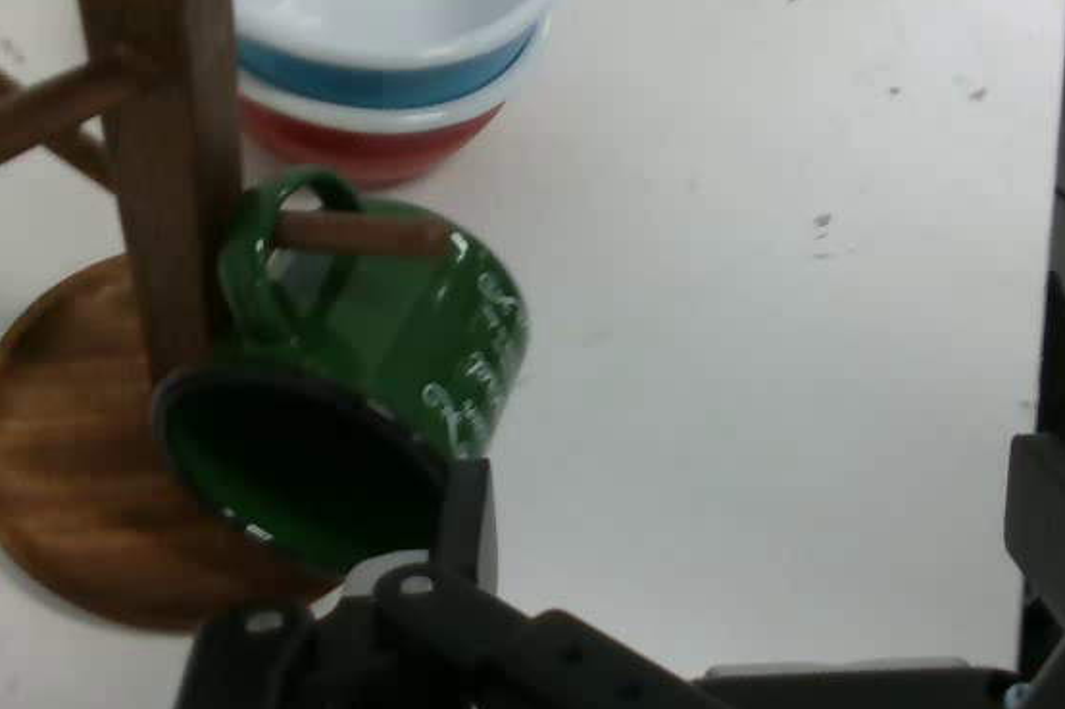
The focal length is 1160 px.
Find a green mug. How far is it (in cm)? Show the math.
Position in the image: (362, 375)
Edges: (235, 328), (489, 442)
Span in the image = √((489 - 235)² + (442 - 328)²) = 278 px
Physical span ≈ 7.5 cm
Distance = focal length · physical span / span in the image = 1160 · 7.5 / 278 = 31.3 cm
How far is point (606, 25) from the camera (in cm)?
56.7
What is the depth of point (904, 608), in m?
0.439
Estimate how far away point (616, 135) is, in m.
0.531
